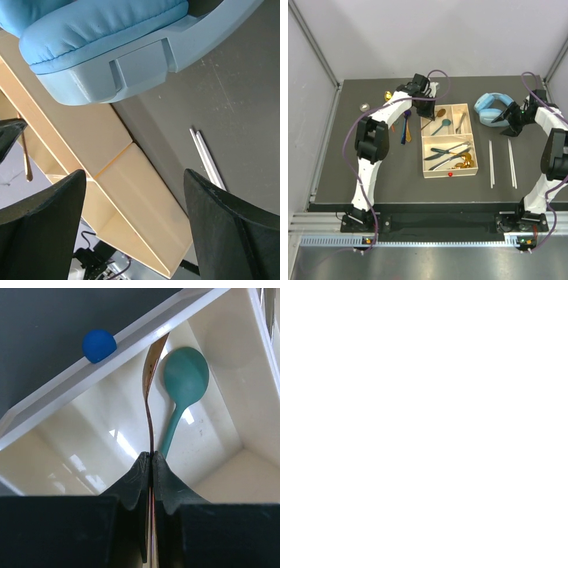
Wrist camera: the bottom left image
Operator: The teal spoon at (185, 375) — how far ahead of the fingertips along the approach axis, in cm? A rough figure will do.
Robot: 6 cm
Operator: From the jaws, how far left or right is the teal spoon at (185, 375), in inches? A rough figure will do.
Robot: 1 in right
